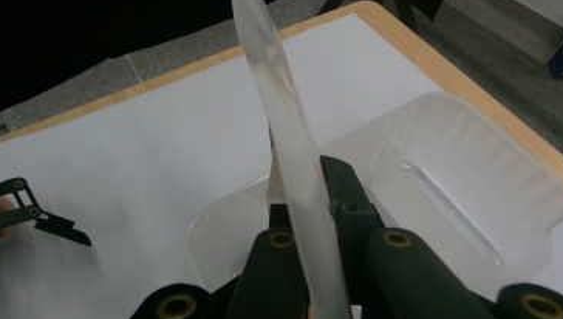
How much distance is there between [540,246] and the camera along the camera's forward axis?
238mm

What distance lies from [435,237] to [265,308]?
0.790 ft

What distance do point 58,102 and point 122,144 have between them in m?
1.043

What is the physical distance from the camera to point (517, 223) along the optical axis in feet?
0.830

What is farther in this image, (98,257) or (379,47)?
(379,47)

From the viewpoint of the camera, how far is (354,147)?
25.9 cm

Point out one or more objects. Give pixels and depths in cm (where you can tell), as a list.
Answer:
- pouch [271,89]
- tray [472,172]: 27.2 cm

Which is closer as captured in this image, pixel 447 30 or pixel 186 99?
pixel 186 99

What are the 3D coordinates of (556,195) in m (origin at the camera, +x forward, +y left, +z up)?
(0.220, -0.185, -0.025)

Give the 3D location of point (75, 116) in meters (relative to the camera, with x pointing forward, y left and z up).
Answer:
(0.382, 0.232, 0.048)

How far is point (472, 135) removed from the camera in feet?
0.847

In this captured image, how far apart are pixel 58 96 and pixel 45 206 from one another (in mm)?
1074

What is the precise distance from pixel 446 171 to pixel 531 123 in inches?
43.52

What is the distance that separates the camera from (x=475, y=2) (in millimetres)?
1466

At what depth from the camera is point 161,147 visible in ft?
1.152

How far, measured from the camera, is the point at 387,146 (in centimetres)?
28.6

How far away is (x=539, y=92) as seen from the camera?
1.196m

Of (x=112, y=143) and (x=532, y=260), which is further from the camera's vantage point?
(x=112, y=143)
